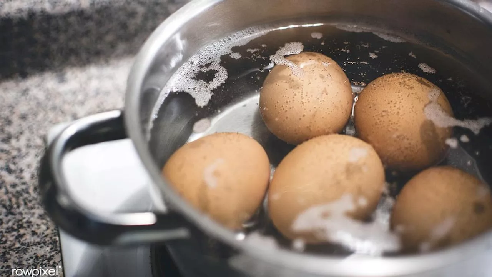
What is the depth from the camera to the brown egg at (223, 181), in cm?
28.3
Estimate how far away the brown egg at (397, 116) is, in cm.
30.4
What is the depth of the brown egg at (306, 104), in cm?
31.5
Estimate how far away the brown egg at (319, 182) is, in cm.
28.0
